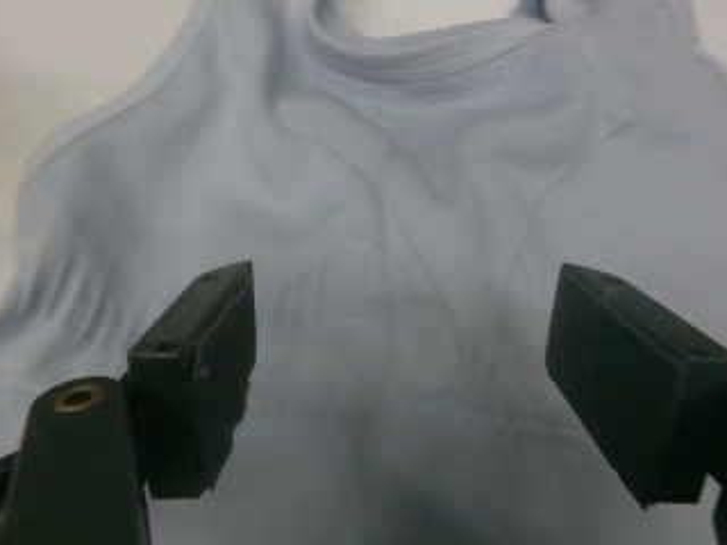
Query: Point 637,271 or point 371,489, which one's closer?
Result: point 371,489
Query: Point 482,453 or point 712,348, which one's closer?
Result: point 712,348
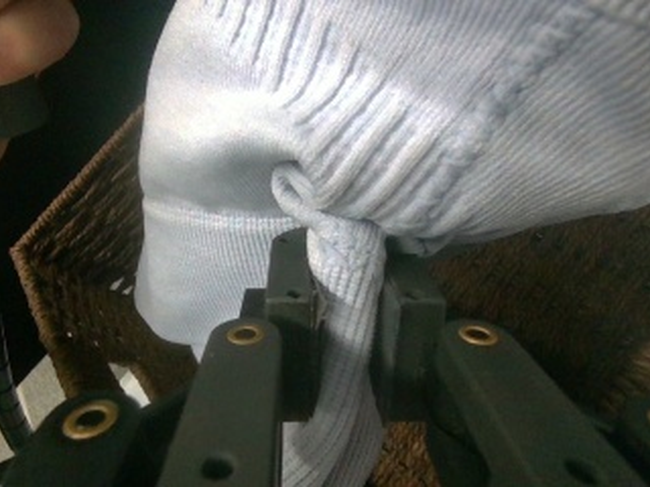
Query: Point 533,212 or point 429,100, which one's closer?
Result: point 429,100
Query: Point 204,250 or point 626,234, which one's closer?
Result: point 204,250
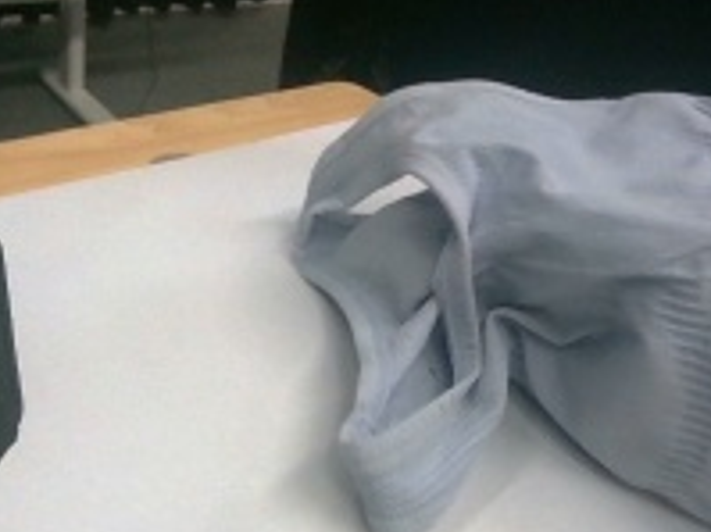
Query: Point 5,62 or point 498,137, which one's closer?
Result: point 498,137
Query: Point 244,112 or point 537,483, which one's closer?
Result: point 537,483
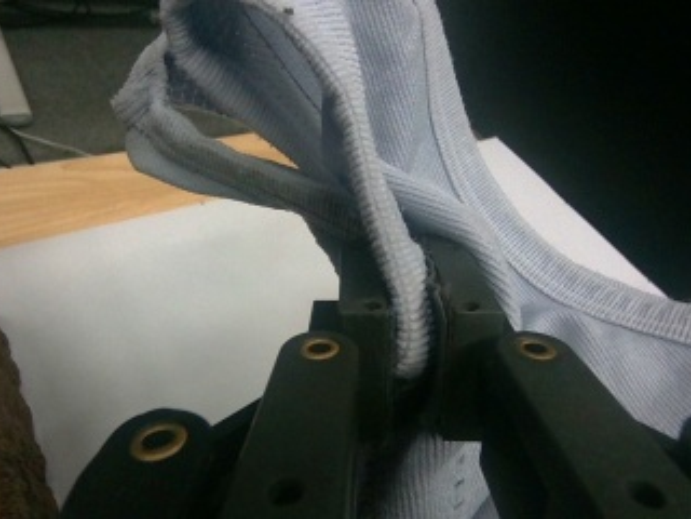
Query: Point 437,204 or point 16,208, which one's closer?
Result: point 437,204
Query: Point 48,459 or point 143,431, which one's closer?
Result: point 143,431
